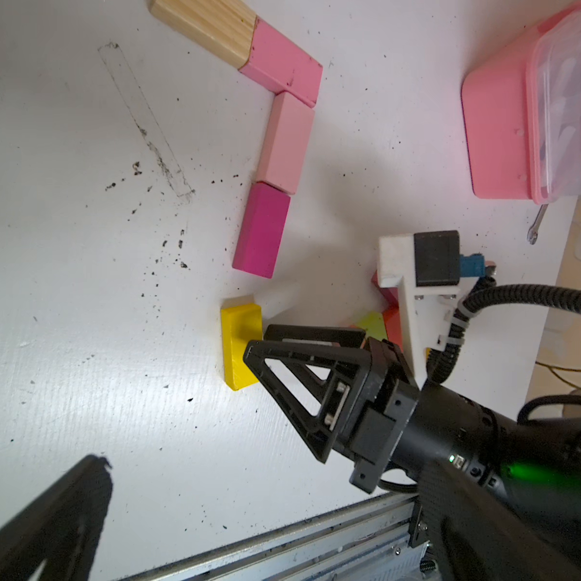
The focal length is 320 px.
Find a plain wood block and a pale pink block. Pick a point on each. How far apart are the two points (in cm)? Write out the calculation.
Plain wood block: at (207, 28), depth: about 19.2 cm
Pale pink block: at (285, 144), depth: about 23.3 cm
Gap in the image plane: about 6.8 cm
Depth gap = 23.3 - 19.2 = 4.1 cm
Distance = sqrt(gap in the image plane^2 + depth gap^2) = sqrt(6.8^2 + 4.1^2) = 7.9 cm
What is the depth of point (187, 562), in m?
0.262
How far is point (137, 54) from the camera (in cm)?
18.7
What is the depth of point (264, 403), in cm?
27.8
